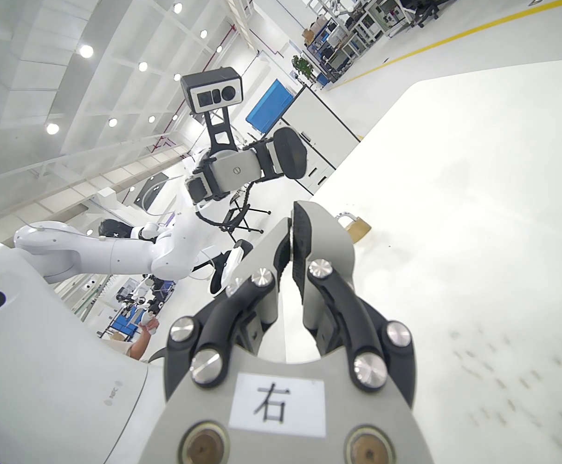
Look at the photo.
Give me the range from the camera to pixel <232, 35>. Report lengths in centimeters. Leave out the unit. 599.3
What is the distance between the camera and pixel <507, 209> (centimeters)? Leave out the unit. 21.9
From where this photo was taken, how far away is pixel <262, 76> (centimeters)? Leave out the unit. 619.2
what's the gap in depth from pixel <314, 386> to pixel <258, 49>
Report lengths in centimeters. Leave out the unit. 612.3
